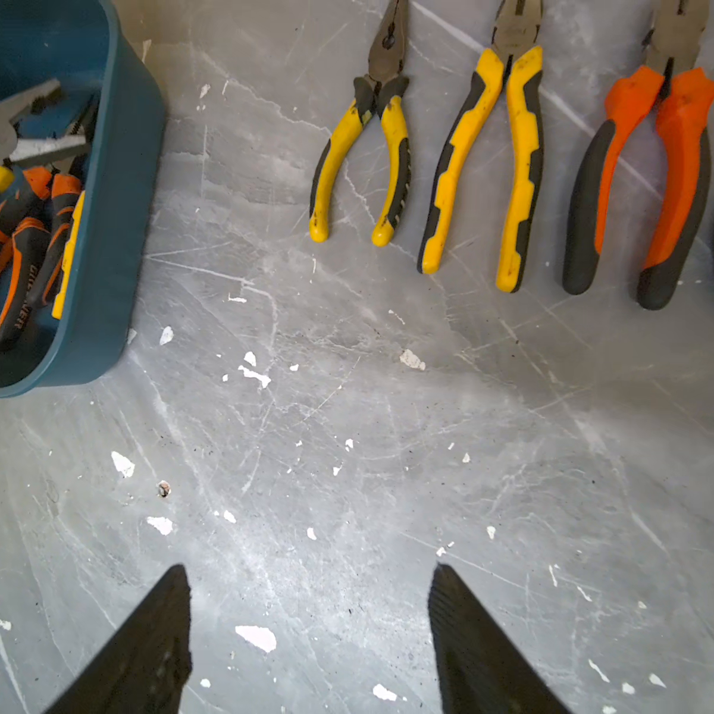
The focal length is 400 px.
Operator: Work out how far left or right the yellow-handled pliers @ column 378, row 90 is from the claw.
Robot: 4.5 cm right
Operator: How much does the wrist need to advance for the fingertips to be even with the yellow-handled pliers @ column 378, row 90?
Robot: 22.7 cm
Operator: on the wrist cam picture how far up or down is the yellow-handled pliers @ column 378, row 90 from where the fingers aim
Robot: 11.5 cm up
